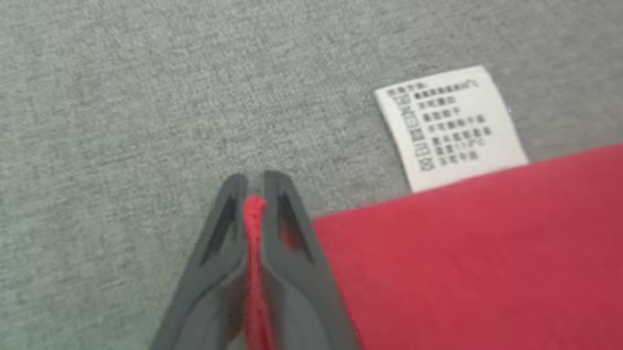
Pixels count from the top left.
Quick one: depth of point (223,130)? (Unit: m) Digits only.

0.103

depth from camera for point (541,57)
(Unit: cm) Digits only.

11.8

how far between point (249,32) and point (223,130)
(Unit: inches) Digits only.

1.1

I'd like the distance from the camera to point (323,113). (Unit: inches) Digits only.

4.2

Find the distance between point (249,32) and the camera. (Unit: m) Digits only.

0.115

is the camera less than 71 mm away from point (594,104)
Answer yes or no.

No

